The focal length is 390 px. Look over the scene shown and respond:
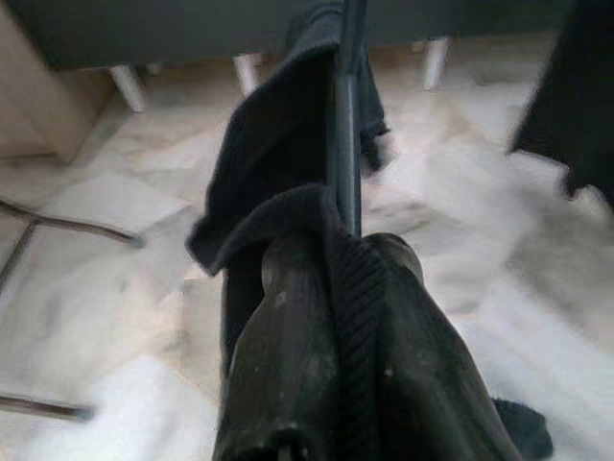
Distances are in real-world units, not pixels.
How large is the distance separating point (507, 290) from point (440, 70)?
771 mm

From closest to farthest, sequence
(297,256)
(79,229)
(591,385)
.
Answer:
(297,256)
(591,385)
(79,229)

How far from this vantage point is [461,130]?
1.07m

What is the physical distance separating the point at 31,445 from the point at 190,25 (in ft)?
3.06

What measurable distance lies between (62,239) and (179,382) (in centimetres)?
49.2

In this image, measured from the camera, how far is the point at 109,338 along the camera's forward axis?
791mm

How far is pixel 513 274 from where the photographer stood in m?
0.82

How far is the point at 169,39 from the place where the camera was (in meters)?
0.98

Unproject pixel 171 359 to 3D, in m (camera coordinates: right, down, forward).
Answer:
(-0.270, 0.252, 0.755)

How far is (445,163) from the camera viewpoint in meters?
1.00

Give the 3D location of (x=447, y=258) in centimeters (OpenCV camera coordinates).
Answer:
(29.7, 6.3, 84.7)

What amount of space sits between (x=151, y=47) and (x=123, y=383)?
0.80 metres

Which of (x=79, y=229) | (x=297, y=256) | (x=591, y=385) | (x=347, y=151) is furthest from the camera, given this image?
(x=79, y=229)

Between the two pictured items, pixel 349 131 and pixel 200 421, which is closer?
pixel 349 131

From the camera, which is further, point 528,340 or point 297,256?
point 528,340

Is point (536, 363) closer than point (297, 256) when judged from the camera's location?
No

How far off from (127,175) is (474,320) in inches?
37.06

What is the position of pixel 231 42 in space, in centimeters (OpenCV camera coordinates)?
(-19.9, -47.3, 98.7)

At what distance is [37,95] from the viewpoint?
3.315 feet

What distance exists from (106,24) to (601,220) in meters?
1.25

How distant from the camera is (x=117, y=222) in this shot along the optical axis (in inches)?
38.14

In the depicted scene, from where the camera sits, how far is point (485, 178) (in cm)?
96.5

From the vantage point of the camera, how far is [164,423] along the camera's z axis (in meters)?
0.69
